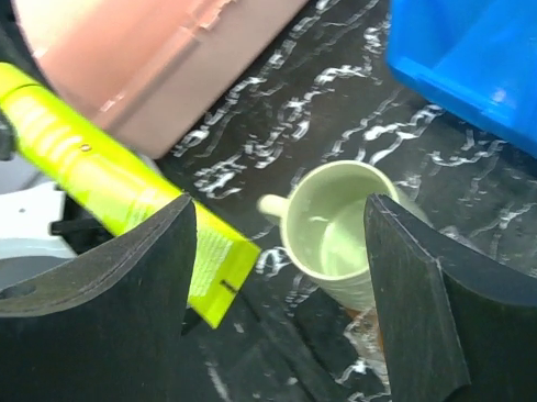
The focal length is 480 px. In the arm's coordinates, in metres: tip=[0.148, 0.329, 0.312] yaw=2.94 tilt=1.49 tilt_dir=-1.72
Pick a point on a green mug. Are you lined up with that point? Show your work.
Green mug: pixel (320, 214)
Where the gripper would land if lowered straight down: (451, 356)
Offset right in the image ≈ -0.075 m
Offset up in the image ≈ 0.108 m
Image right, in the arm's axes = (cos(yaw), sin(yaw)) = (cos(2.94), sin(2.94)) = (-0.980, 0.200)
Image up, in the arm's axes = (-sin(yaw), cos(yaw)) = (-0.200, -0.980)
Move = offset right × image right + offset up × image up = -0.075 × (-0.980, 0.200) + 0.108 × (-0.200, -0.980) = (0.052, -0.121) m
Target = tip + move = (0.148, 0.329) + (0.052, -0.121) = (0.200, 0.208) m
Length of the move = √(0.052² + (-0.121)²) = 0.132 m
Lined up (within 0.02 m)? 0.132 ≥ 0.02, so no
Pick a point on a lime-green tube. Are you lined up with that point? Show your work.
Lime-green tube: pixel (97, 170)
Where the gripper would land if lowered straight down: (451, 356)
Offset right in the image ≈ -0.070 m
Offset up in the image ≈ 0.026 m
Image right, in the arm's axes = (cos(yaw), sin(yaw)) = (cos(2.94), sin(2.94)) = (-0.980, 0.200)
Image up, in the arm's axes = (-sin(yaw), cos(yaw)) = (-0.200, -0.980)
Move = offset right × image right + offset up × image up = -0.070 × (-0.980, 0.200) + 0.026 × (-0.200, -0.980) = (0.063, -0.039) m
Target = tip + move = (0.148, 0.329) + (0.063, -0.039) = (0.211, 0.290) m
Length of the move = √(0.063² + (-0.039)²) = 0.074 m
Lined up (within 0.02 m)? 0.074 ≥ 0.02, so no
